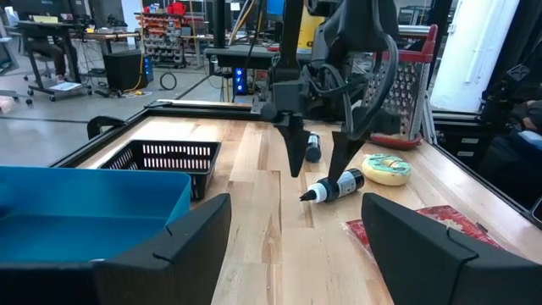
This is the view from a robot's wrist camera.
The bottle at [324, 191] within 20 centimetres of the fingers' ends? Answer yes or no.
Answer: No
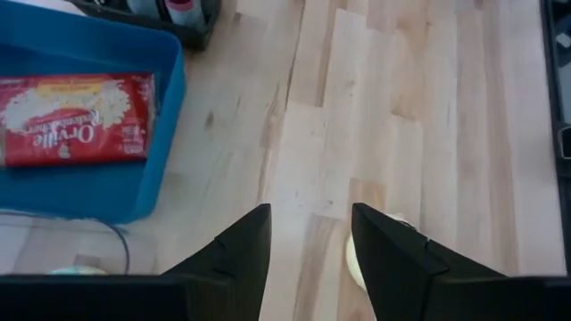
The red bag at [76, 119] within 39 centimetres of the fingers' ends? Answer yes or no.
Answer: Yes
